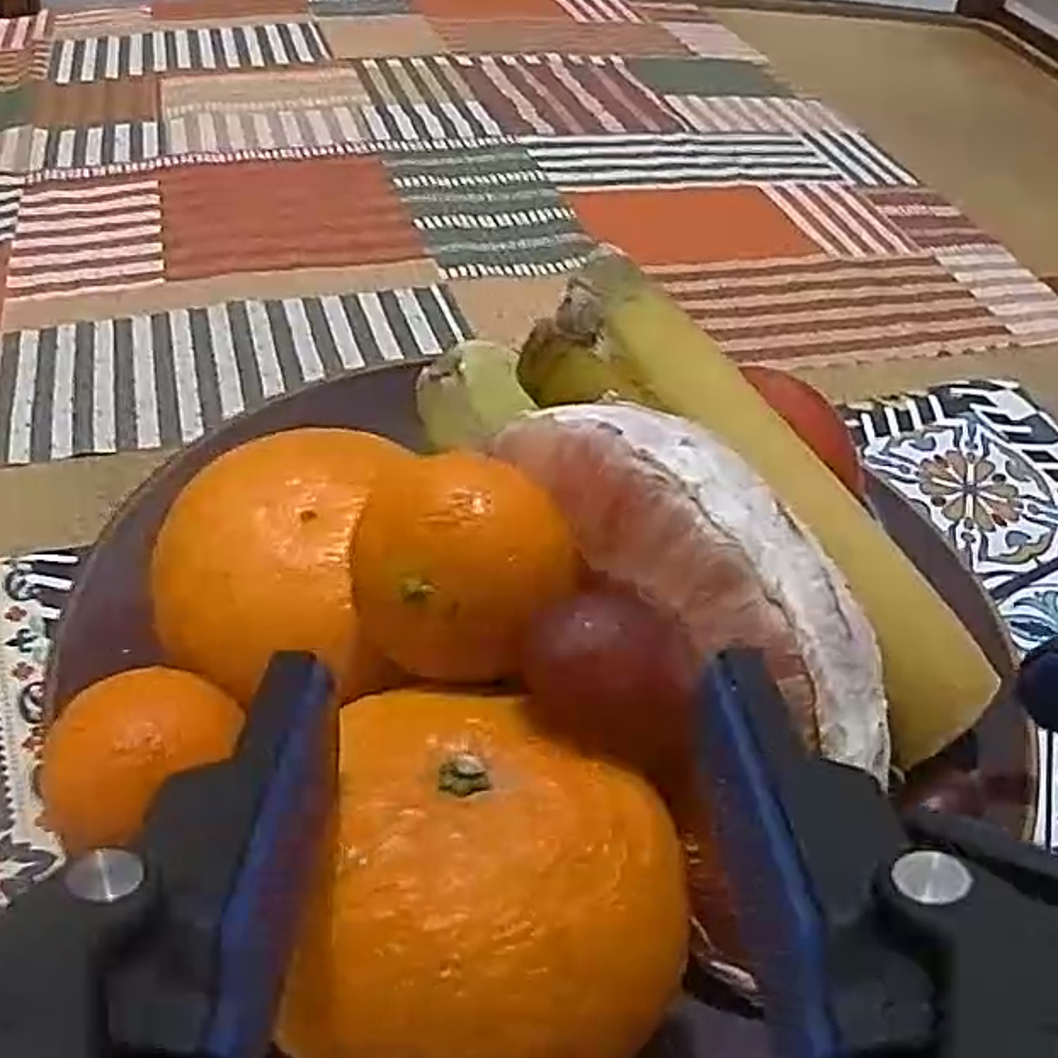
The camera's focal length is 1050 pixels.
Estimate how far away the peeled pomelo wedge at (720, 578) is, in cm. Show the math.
Actual size ≈ 2.4 cm
Edge pixels: (670, 622), (793, 517)
Size in pixels = sqrt((793 - 670)^2 + (622 - 517)^2) = 162 px
Distance from the camera = focal length * actual size / size in pixels = 1050 * 2.4 / 162 = 15.6 cm
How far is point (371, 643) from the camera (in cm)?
15.3
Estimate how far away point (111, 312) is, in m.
0.629
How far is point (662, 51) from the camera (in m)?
1.130
